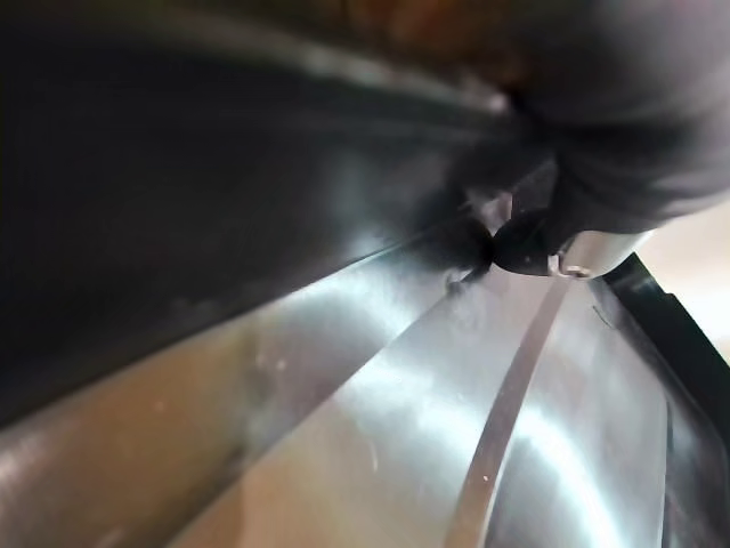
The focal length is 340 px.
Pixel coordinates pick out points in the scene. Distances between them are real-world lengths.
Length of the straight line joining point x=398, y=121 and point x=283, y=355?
~5.0 centimetres

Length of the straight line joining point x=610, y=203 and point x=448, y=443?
~6.7 centimetres

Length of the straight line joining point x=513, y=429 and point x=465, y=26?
~9.9 centimetres

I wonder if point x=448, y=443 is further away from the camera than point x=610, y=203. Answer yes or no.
Yes

